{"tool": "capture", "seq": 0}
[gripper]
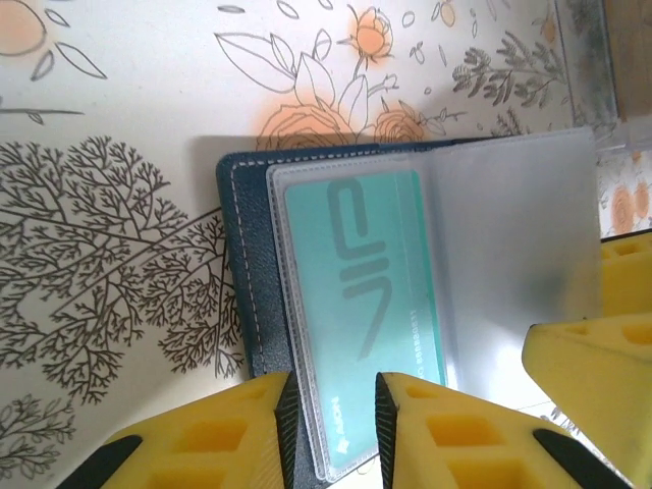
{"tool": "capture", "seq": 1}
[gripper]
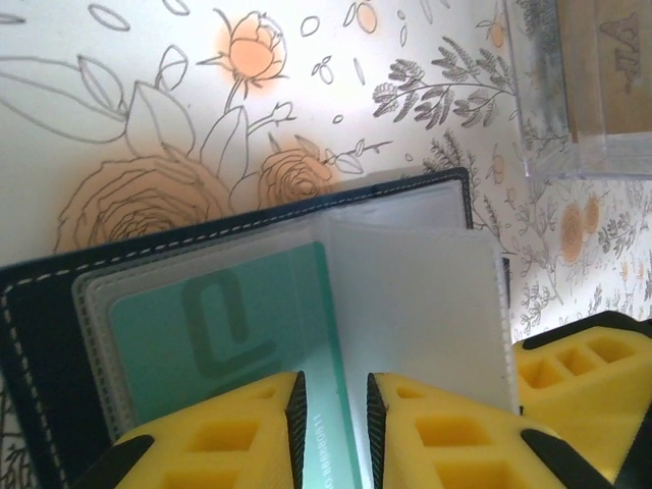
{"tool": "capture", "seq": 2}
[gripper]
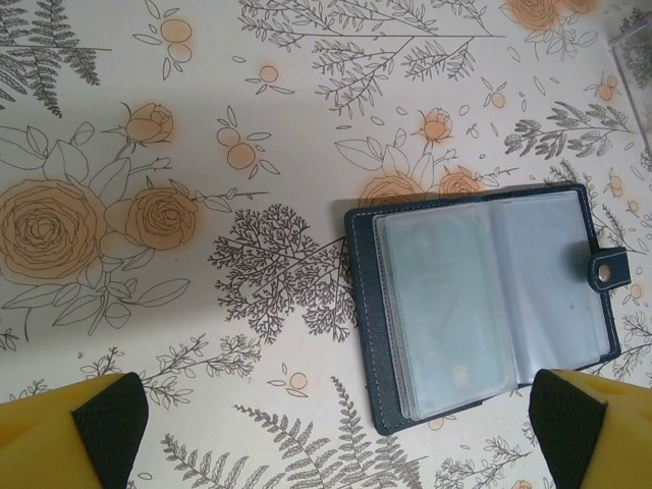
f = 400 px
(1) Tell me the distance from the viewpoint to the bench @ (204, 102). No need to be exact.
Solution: Around 7 inches.
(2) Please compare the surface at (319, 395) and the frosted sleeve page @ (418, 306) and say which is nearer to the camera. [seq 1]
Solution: Going with the frosted sleeve page @ (418, 306).
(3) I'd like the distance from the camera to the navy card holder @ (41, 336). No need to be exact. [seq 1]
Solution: The camera is 3 inches from the navy card holder @ (41, 336).
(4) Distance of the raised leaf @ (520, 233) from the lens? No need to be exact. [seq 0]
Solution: 5 inches.
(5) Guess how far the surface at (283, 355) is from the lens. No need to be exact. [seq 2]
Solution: 7 inches from the camera.
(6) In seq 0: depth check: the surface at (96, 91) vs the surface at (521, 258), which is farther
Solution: Looks like the surface at (521, 258).
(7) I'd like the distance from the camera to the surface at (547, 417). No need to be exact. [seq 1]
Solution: The surface at (547, 417) sits about 4 inches away.
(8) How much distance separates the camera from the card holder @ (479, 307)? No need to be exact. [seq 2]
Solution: I'd say 8 inches.
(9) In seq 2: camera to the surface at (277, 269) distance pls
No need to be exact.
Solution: Its depth is about 7 inches.
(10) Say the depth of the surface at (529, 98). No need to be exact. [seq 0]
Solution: That's 8 inches.
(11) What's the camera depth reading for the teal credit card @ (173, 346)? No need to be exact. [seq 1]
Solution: I'd say 3 inches.
